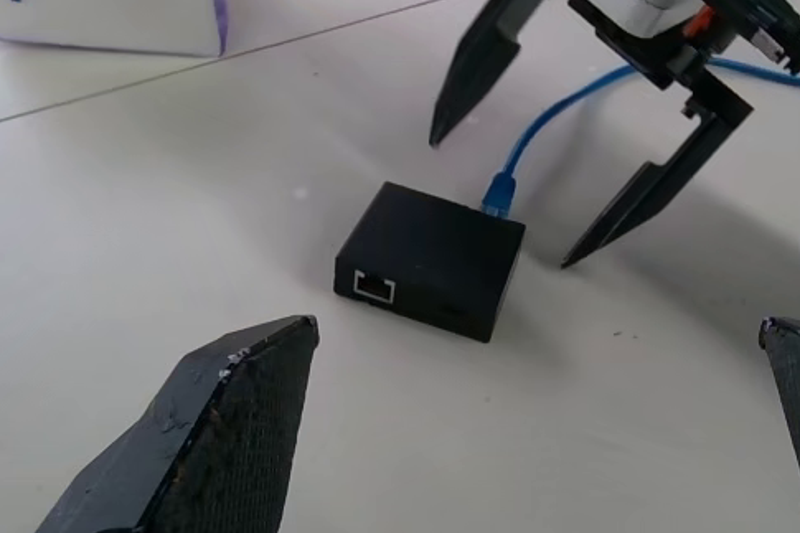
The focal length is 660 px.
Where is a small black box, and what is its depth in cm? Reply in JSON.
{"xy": [424, 258], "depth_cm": 20.4}
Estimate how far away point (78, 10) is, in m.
0.239
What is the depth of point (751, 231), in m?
0.261
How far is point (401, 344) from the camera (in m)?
0.196
